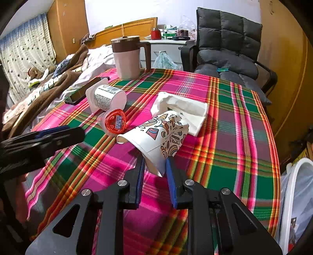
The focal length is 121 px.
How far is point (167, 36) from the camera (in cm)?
79.4
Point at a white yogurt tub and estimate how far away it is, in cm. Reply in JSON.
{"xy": [105, 97], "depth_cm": 21.2}
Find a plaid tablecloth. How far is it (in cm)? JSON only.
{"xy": [224, 137], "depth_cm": 17.3}
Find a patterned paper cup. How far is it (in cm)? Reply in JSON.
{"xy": [160, 137], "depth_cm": 12.1}
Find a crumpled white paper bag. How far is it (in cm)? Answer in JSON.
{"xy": [184, 109], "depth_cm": 19.3}
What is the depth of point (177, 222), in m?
0.10
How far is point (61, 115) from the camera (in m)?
0.26
